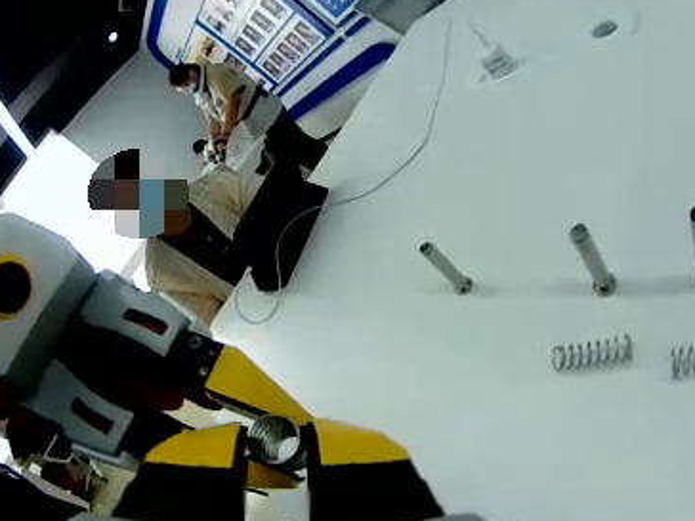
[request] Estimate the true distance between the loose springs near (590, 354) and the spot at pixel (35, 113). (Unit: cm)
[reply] 506.5 cm or so.
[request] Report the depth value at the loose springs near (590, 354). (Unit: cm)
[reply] The camera is 20.7 cm from the loose springs near (590, 354).
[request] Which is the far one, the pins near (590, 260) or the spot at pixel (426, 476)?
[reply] The spot at pixel (426, 476) is more distant.
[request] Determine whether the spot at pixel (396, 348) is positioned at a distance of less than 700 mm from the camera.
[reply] Yes.
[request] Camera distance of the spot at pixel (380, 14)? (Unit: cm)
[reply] It's roughly 170.5 cm from the lens.
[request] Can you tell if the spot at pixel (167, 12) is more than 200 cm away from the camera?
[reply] Yes.
